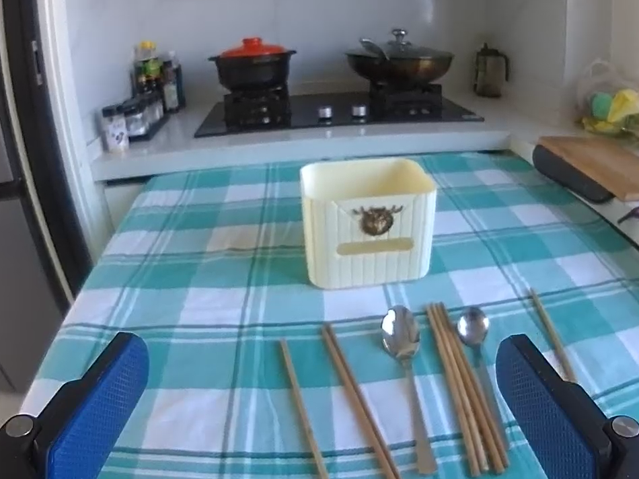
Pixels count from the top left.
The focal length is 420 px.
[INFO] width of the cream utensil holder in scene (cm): 15.7
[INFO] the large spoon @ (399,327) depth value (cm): 42.8
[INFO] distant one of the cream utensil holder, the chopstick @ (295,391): cream utensil holder
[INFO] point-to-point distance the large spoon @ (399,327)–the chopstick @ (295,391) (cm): 13.0
